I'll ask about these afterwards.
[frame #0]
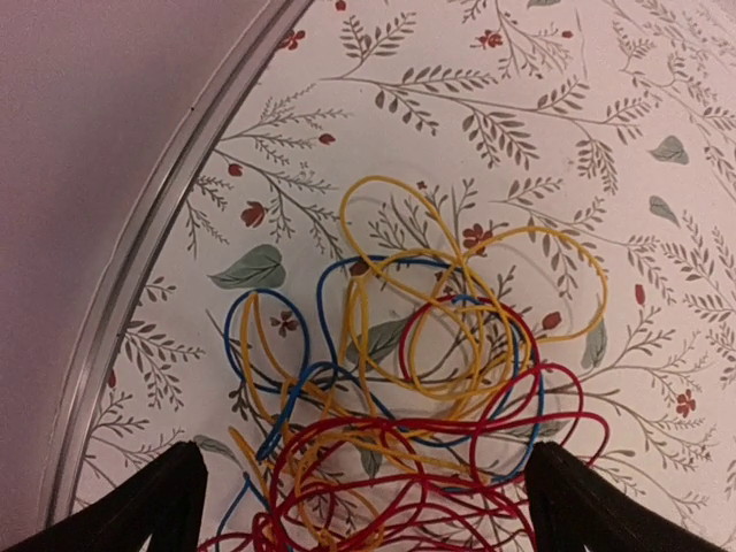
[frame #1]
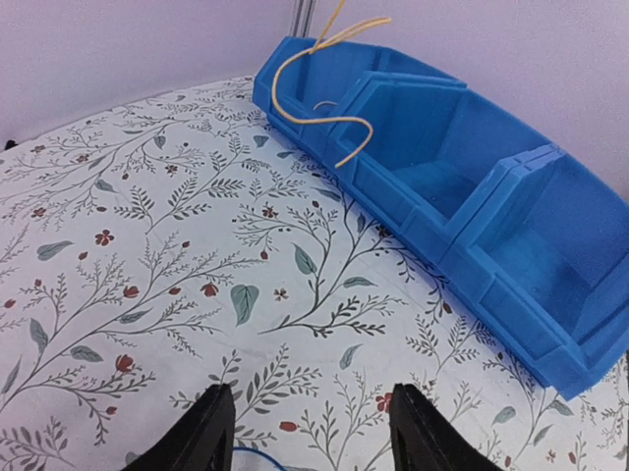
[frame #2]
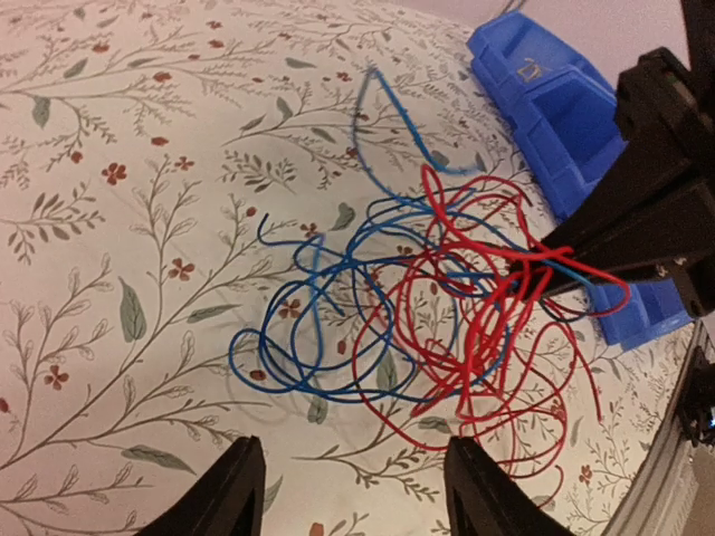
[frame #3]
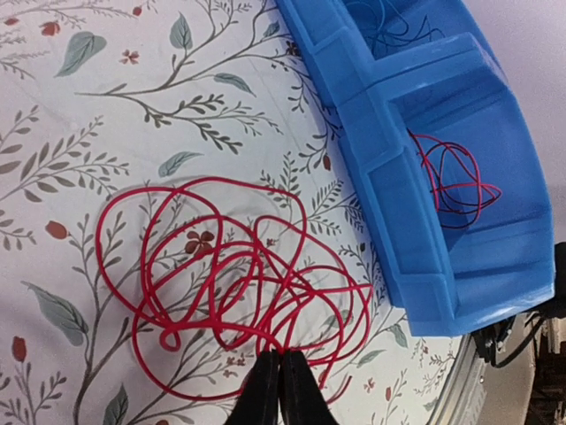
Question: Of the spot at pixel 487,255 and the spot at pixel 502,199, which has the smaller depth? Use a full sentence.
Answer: Checking the spot at pixel 487,255 against the spot at pixel 502,199, the one with less depth is the spot at pixel 487,255.

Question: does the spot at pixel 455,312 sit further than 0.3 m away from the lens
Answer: no

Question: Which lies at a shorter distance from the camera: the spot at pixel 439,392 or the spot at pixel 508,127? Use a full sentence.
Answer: Looking at the spot at pixel 439,392 and the spot at pixel 508,127, the camera sits closer to the spot at pixel 439,392.

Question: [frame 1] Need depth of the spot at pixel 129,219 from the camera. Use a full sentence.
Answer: The spot at pixel 129,219 sits 0.250 m from the camera.

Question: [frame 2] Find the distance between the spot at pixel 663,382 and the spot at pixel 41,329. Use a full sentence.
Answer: The spot at pixel 663,382 and the spot at pixel 41,329 are 0.573 m apart.

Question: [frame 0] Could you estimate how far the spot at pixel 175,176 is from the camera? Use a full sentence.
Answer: The image puts the spot at pixel 175,176 at a depth of 0.182 m.

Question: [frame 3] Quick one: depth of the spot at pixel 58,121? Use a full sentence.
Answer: Along the camera's viewing axis, the spot at pixel 58,121 is 0.103 m out.

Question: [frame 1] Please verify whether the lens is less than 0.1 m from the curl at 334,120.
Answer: no

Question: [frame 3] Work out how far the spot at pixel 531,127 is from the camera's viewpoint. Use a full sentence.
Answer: The camera sees the spot at pixel 531,127 at a depth of 0.370 m.

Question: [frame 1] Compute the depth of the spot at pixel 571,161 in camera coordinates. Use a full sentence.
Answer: The spot at pixel 571,161 has a depth from the camera of 0.303 m.

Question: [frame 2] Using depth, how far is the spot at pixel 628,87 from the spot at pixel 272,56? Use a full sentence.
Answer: The spot at pixel 628,87 and the spot at pixel 272,56 sit about 0.300 m from each other.

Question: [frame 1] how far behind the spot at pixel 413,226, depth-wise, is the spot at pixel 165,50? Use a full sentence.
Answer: The spot at pixel 165,50 is farther from the camera than the spot at pixel 413,226 by 0.174 m.

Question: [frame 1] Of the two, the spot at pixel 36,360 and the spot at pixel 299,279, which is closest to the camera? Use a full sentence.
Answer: For the spot at pixel 36,360 versus the spot at pixel 299,279, closer to the camera is the spot at pixel 36,360.

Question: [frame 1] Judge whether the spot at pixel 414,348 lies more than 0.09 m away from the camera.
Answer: yes

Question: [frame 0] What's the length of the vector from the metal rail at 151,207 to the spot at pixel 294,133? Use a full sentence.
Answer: The distance separating the metal rail at 151,207 and the spot at pixel 294,133 is roughly 0.085 m.

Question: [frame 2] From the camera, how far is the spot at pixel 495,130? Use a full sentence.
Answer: The spot at pixel 495,130 sits 0.420 m from the camera.

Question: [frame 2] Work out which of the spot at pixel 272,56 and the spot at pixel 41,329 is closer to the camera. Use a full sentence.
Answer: Of the spot at pixel 272,56 and the spot at pixel 41,329, the one in front from the camera's view is the spot at pixel 41,329.

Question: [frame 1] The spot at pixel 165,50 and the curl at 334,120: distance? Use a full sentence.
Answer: Taking depth into account, the spot at pixel 165,50 and the curl at 334,120 are 0.330 m apart.

